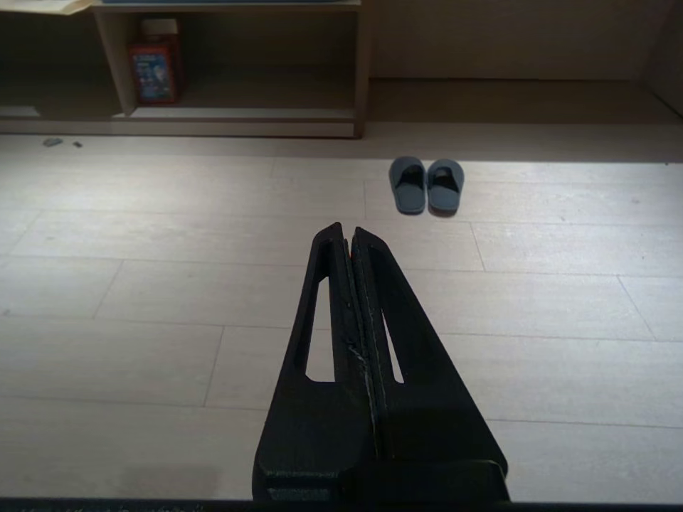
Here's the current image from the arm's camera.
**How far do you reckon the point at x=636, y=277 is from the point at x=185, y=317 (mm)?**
Close to 1062 mm.

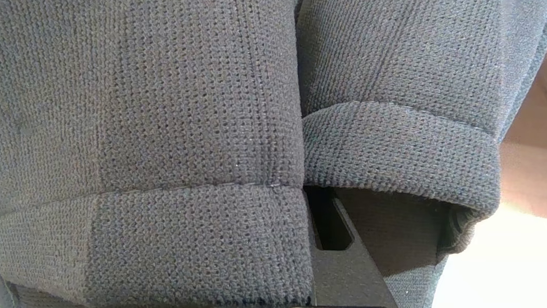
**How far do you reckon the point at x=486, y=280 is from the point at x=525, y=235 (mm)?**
Close to 203 mm.

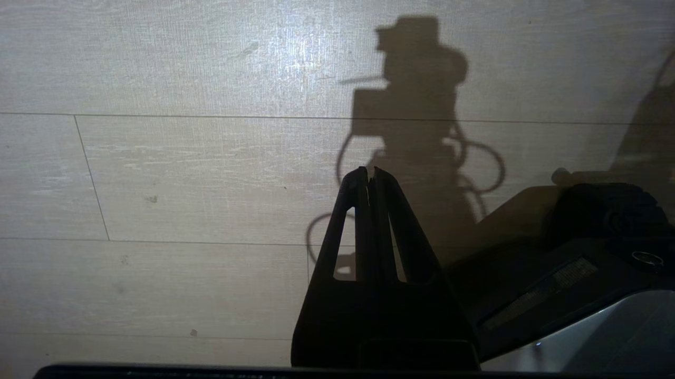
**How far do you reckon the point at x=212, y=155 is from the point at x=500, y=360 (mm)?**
Close to 418 mm.

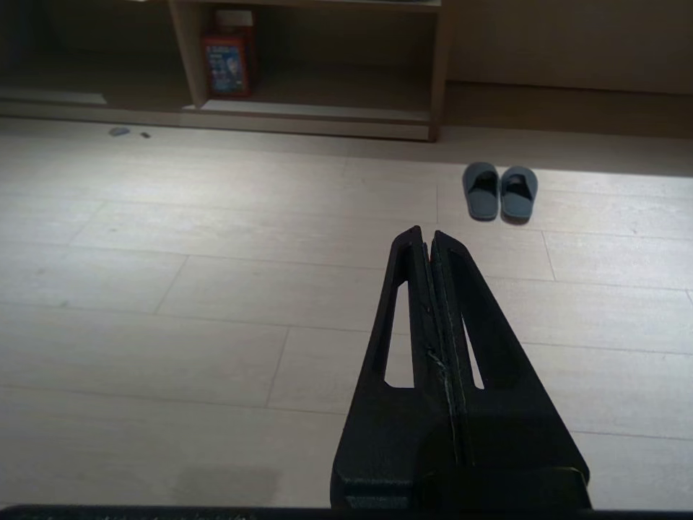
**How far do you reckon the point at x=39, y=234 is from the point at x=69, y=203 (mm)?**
Close to 138 mm.

